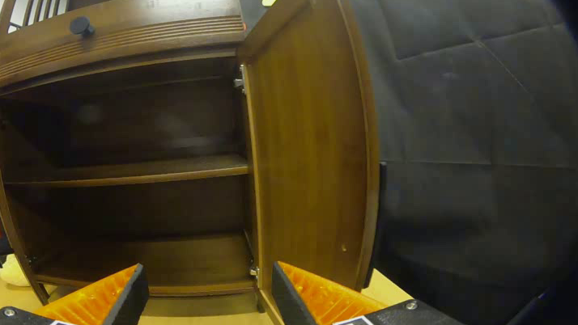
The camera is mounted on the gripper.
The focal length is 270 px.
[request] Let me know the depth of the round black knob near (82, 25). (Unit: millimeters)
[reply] 277 mm
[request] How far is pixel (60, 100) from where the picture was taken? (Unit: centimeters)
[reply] 50.6 cm
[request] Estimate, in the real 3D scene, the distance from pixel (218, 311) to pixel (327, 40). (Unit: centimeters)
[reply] 63.7 cm
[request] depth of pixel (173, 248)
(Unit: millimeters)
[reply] 650 mm
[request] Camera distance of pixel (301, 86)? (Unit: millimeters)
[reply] 243 mm
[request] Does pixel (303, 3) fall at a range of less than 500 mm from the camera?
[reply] yes
